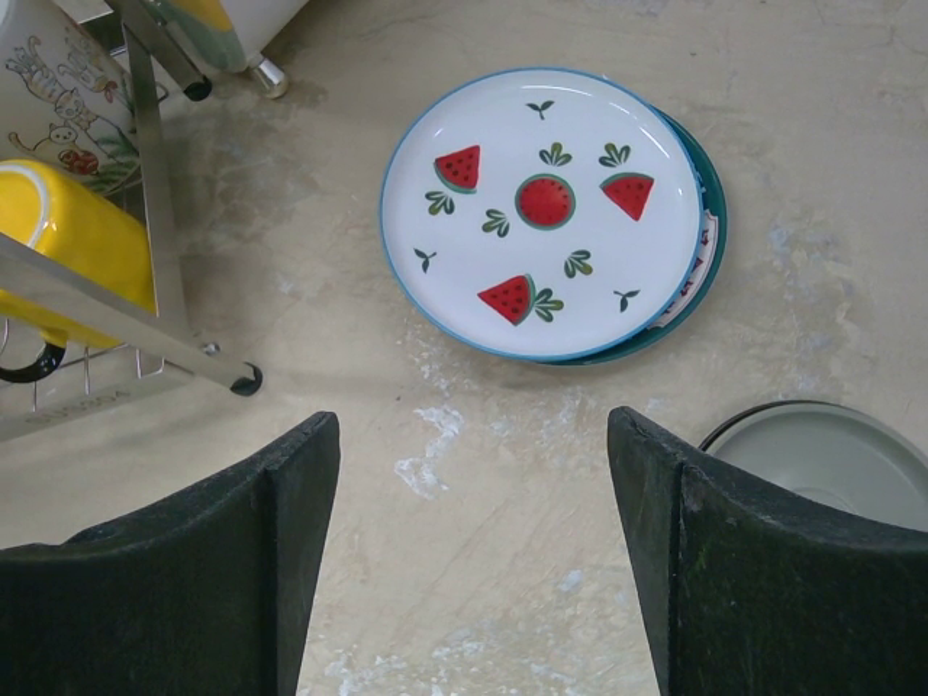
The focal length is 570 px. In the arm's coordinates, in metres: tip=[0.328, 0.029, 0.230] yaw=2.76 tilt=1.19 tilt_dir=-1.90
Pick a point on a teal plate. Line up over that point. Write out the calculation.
Teal plate: at (714, 196)
Spot straight below the gripper: (525, 480)
Offset right in the picture ≈ 0.128 m
Offset up in the picture ≈ 0.172 m
Picture right, in the arm's axes = (cos(yaw), sin(yaw)) = (cos(2.76), sin(2.76)) = (-0.928, 0.372)
Picture up, in the arm's axes = (-sin(yaw), cos(yaw)) = (-0.372, -0.928)
Move = offset right × picture right + offset up × picture up = 0.128 × (-0.928, 0.372) + 0.172 × (-0.372, -0.928) = (-0.183, -0.112) m
New position = tip + move = (0.328, 0.029) + (-0.183, -0.112) = (0.145, -0.083) m
Distance to move = √((-0.183)² + (-0.112)²) = 0.215 m
Already lined up (within 0.02 m)? 0.215 ≥ 0.02, so no
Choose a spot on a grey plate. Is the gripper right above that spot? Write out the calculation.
Grey plate: at (833, 456)
Spot straight below the gripper: (525, 480)
Offset right in the picture ≈ 0.175 m
Offset up in the picture ≈ 0.009 m
Picture right, in the arm's axes = (cos(yaw), sin(yaw)) = (cos(2.76), sin(2.76)) = (-0.928, 0.372)
Picture up, in the arm's axes = (-sin(yaw), cos(yaw)) = (-0.372, -0.928)
Move = offset right × picture right + offset up × picture up = 0.175 × (-0.928, 0.372) + 0.009 × (-0.372, -0.928) = (-0.166, 0.057) m
New position = tip + move = (0.328, 0.029) + (-0.166, 0.057) = (0.162, 0.086) m
Distance to move = √((-0.166)² + 0.057²) = 0.176 m
Lined up (within 0.02 m)? 0.176 ≥ 0.02, so no
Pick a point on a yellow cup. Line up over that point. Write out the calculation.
Yellow cup: at (50, 213)
Spot straight below the gripper: (525, 480)
Offset right in the picture ≈ -0.230 m
Offset up in the picture ≈ 0.127 m
Picture right, in the arm's axes = (cos(yaw), sin(yaw)) = (cos(2.76), sin(2.76)) = (-0.928, 0.372)
Picture up, in the arm's axes = (-sin(yaw), cos(yaw)) = (-0.372, -0.928)
Move = offset right × picture right + offset up × picture up = -0.230 × (-0.928, 0.372) + 0.127 × (-0.372, -0.928) = (0.166, -0.203) m
New position = tip + move = (0.328, 0.029) + (0.166, -0.203) = (0.494, -0.174) m
Distance to move = √(0.166² + (-0.203)²) = 0.262 m
Already lined up (within 0.02 m)? 0.262 ≥ 0.02, so no
